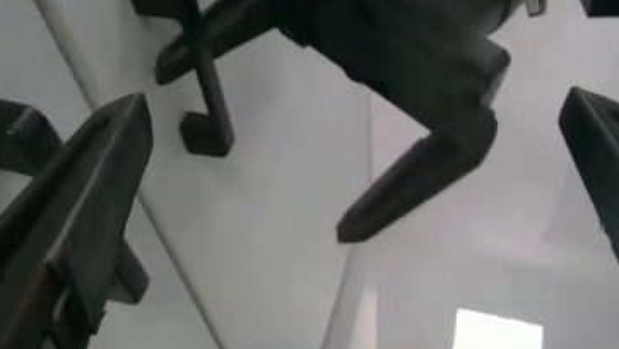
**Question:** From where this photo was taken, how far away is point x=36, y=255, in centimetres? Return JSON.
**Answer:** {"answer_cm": 7.9}

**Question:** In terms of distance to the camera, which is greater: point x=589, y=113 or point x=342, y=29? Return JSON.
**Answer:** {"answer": "point x=342, y=29"}

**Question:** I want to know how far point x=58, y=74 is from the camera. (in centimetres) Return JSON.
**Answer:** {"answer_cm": 18.5}

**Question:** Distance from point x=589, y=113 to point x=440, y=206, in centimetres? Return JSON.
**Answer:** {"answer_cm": 81.4}

